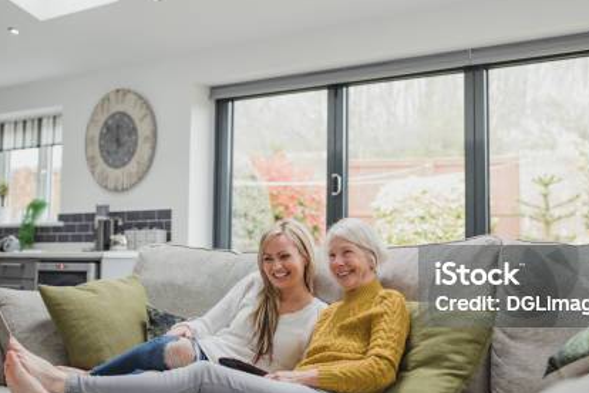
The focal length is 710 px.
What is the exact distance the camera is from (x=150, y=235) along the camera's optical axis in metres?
5.47

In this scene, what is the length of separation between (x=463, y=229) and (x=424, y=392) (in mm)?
2442

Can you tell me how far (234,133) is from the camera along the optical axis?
5.62 meters

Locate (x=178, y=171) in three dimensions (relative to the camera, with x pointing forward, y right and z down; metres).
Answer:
(5.47, -0.88, -0.19)

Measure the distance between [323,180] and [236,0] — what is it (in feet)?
4.47

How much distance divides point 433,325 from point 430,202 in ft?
7.80

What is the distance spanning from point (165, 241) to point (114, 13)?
5.57 ft

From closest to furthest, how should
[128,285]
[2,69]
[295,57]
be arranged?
[128,285], [295,57], [2,69]

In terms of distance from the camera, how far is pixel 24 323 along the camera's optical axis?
2.72 m

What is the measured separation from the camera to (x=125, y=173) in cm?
580

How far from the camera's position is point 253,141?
5.49 meters

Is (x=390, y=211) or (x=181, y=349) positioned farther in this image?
(x=390, y=211)

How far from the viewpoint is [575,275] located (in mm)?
2185

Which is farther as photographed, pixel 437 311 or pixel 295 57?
pixel 295 57

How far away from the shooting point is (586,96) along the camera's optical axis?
13.3 feet

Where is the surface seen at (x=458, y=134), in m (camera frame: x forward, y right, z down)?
(4.49, 1.05, -0.40)

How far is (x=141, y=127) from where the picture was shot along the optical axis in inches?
226

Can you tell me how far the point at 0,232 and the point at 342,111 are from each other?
374 centimetres

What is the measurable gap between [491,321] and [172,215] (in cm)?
357

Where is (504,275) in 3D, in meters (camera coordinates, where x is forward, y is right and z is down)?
(2.31, 0.69, 0.26)

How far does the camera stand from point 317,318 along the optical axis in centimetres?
248

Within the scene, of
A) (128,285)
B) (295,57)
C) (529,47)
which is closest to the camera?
(128,285)

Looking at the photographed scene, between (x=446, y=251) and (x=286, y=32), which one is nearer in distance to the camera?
(x=446, y=251)
